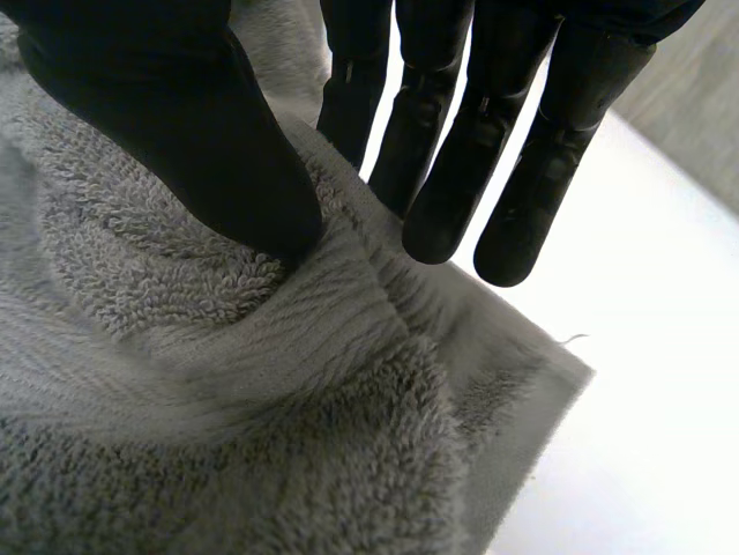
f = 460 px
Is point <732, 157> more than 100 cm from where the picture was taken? no
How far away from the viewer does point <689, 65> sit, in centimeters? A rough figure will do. 54 cm
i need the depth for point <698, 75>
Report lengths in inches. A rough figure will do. 21 in
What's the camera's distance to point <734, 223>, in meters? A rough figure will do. 0.51 m
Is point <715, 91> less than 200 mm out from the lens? no
